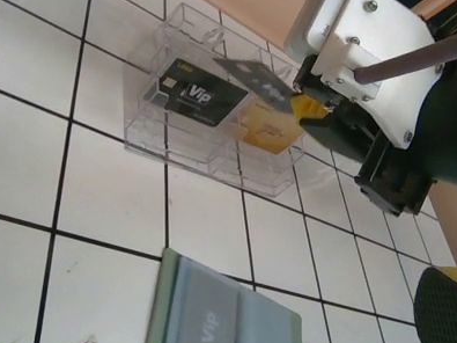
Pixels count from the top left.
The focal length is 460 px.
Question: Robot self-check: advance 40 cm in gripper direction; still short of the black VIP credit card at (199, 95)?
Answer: no

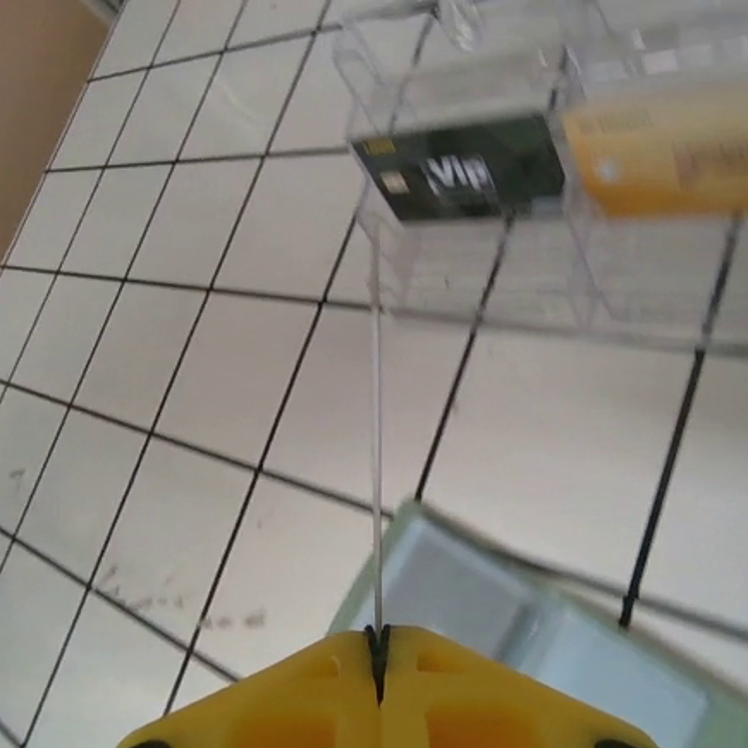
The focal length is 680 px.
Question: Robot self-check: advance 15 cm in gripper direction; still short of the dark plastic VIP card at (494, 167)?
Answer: yes

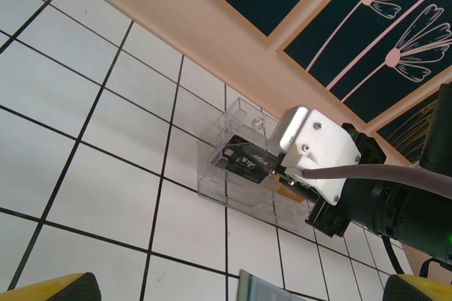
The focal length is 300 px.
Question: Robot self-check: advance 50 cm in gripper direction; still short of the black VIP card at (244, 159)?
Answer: no

